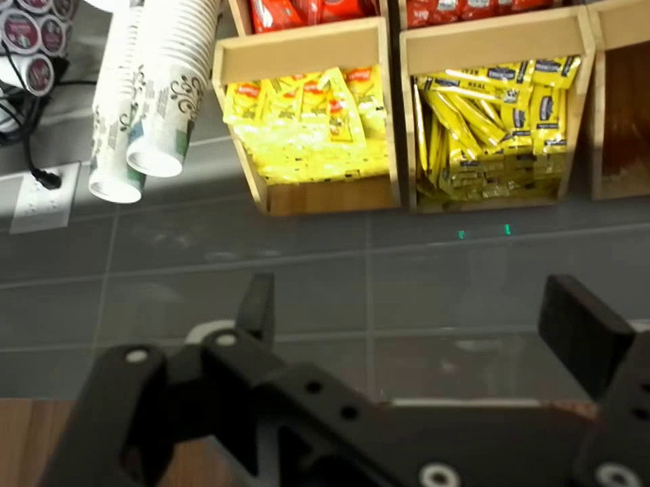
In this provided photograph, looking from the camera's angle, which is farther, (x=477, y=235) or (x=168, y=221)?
(x=168, y=221)

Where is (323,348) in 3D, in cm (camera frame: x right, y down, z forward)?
(-0.2, 12.6, 59.5)

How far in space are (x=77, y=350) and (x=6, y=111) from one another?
0.36 meters

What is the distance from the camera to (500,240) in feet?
1.84

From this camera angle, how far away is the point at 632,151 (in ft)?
1.57

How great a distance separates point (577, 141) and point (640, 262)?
135 millimetres

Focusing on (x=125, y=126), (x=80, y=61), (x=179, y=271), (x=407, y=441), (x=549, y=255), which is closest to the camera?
(x=407, y=441)

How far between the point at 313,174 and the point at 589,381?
44.1 cm

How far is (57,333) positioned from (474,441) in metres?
0.82

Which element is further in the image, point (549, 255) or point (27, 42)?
point (27, 42)

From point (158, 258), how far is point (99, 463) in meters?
0.70

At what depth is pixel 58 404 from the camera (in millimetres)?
269

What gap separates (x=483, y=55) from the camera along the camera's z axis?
0.44 meters

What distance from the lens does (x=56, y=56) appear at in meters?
0.68

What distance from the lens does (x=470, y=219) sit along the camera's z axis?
58.1cm

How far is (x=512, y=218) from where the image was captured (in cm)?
56.3

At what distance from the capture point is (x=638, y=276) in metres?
0.50

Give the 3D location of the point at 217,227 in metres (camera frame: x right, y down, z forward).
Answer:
(-0.158, -0.023, 0.724)

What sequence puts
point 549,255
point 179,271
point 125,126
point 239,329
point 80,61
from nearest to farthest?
point 239,329
point 549,255
point 125,126
point 179,271
point 80,61

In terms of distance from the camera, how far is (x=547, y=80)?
1.435 ft

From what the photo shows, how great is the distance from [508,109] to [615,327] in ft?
1.23

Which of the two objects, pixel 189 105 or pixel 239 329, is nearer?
pixel 239 329

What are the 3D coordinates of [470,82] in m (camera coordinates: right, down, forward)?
(0.133, -0.148, 0.460)
